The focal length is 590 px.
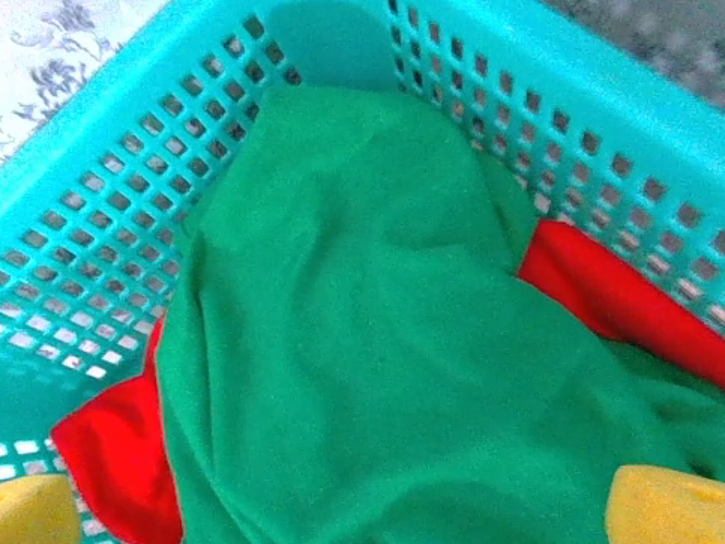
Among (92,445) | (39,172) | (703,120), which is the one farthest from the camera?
(92,445)

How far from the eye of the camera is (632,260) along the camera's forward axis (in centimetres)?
18.0

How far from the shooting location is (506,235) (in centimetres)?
18.3

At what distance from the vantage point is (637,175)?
5.98 inches

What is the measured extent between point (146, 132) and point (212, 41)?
1.63 inches

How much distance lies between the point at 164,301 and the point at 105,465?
76 mm

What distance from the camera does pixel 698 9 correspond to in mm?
165

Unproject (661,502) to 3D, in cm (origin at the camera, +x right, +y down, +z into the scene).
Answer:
(4.1, 3.2, 8.1)

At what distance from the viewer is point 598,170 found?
0.165 m

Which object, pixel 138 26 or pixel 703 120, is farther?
pixel 138 26

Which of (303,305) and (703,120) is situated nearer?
(703,120)

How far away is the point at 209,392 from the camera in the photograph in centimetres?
19.0

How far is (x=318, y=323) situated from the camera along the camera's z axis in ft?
0.603

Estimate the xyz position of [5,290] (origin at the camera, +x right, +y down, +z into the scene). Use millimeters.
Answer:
(-137, 7, 217)

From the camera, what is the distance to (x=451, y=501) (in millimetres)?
151

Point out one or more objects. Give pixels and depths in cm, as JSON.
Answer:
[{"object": "teal basket", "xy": [50, 262], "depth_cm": 22.2}, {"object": "red t-shirt", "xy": [110, 465], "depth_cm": 23.5}]

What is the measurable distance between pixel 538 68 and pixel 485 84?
2.8cm

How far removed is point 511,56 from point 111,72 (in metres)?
0.136
